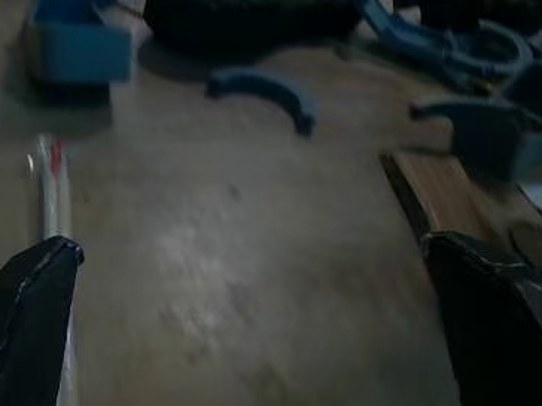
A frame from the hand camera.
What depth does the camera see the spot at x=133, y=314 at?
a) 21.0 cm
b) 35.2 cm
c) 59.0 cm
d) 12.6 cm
a
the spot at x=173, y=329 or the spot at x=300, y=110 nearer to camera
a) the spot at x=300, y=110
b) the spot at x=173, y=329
b
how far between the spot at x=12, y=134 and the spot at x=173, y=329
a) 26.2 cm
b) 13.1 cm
b
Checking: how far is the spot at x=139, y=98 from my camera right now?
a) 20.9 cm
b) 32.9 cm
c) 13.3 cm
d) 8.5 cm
b
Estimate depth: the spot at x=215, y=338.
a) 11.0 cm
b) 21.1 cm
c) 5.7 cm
b
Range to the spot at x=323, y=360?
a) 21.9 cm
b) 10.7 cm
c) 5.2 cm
a
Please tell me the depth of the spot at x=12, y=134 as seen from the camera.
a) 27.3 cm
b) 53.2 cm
a
